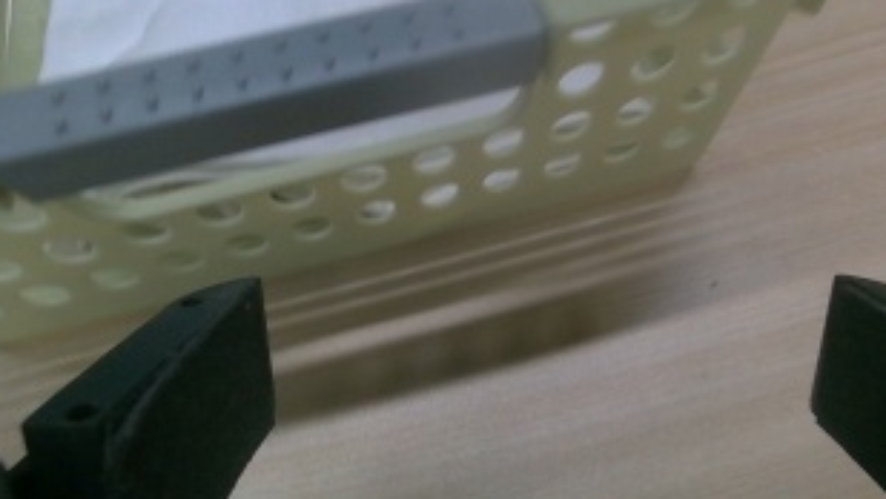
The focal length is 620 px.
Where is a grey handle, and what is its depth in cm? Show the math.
Location: (121, 124)
Opposite edges: (245, 41), (267, 142)
Size in the image = sqrt((267 - 245)^2 + (142 - 41)^2) = 103 px
Actual size: about 1.4 cm
Distance = focal length * actual size / size in the image = 620 * 1.4 / 103 = 8.4 cm
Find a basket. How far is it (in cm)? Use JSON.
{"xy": [15, 253], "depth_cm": 12.0}
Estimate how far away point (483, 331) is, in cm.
15.7
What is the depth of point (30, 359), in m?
0.156
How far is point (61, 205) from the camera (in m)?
0.110
